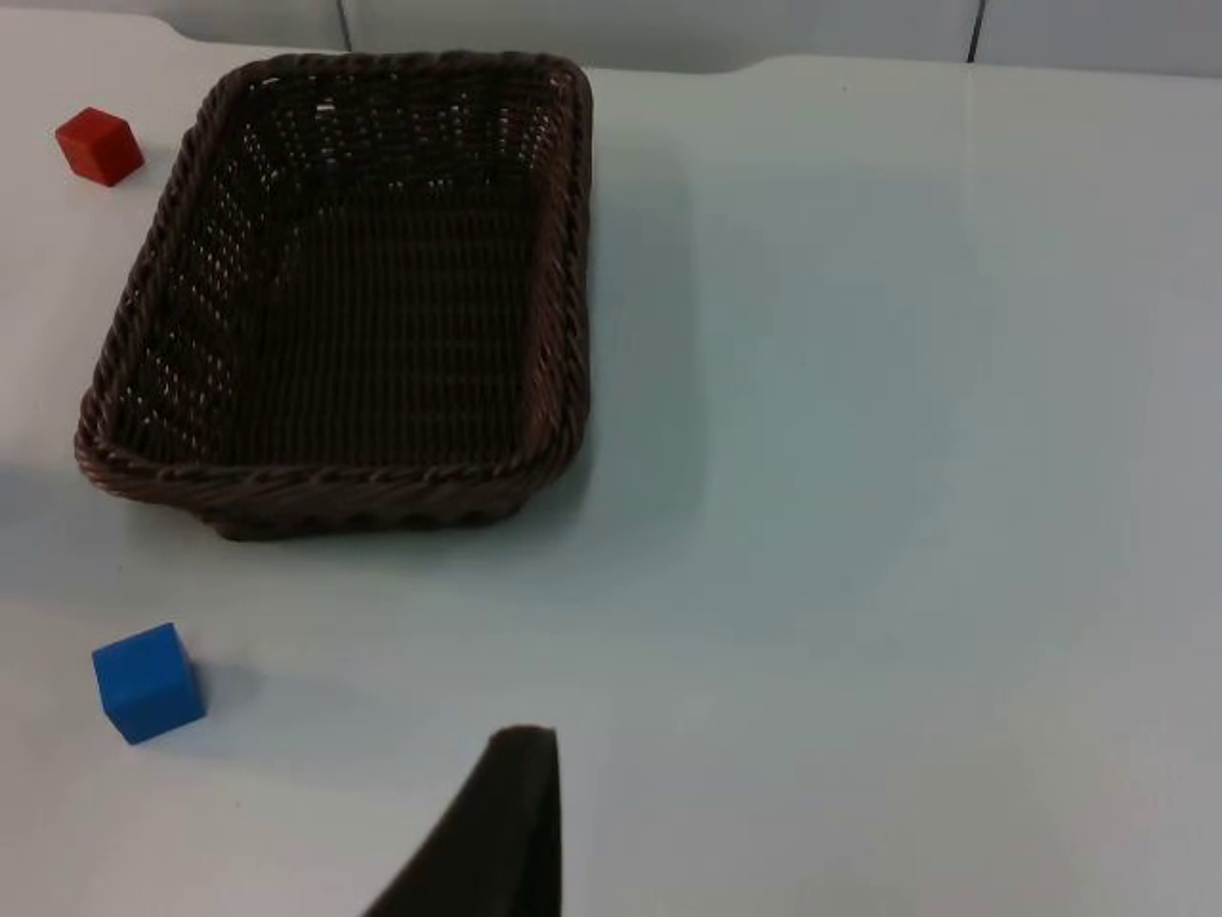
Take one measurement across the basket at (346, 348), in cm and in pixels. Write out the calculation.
Actual size ≈ 18.8 cm
Edges: (123, 296), (583, 296)
Size in pixels = 583 − 123 = 460 px
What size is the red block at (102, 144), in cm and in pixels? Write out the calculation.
Actual size ≈ 3.8 cm
Edges: (70, 161), (131, 130)
Size in pixels = √((131 − 70)² + (161 − 130)²) = 68 px
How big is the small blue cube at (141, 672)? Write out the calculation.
Actual size ≈ 3.6 cm
Edges: (128, 639), (164, 729)
Size in pixels = √((164 − 128)² + (729 − 639)²) = 97 px
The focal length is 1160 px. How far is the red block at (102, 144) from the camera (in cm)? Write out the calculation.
Depth = focal length × actual size ÷ size in pixels = 1160 × 3.8 ÷ 68 = 64.8 cm
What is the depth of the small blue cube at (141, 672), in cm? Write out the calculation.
Depth = focal length × actual size ÷ size in pixels = 1160 × 3.6 ÷ 97 = 43.1 cm
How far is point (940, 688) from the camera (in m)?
0.43
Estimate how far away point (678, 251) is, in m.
0.61
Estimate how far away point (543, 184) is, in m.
0.61
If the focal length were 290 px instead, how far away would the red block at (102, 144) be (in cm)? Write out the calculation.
Depth = focal length × actual size ÷ size in pixels = 290 × 3.8 ÷ 68 = 16.2 cm
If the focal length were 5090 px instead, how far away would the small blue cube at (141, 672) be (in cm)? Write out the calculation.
Depth = focal length × actual size ÷ size in pixels = 5090 × 3.6 ÷ 97 = 188.9 cm
